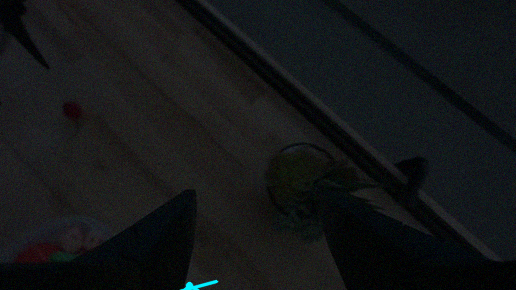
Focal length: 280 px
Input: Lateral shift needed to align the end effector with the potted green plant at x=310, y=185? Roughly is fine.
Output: Right 0.07 m.
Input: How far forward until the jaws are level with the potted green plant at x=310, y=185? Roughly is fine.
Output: 0.21 m.
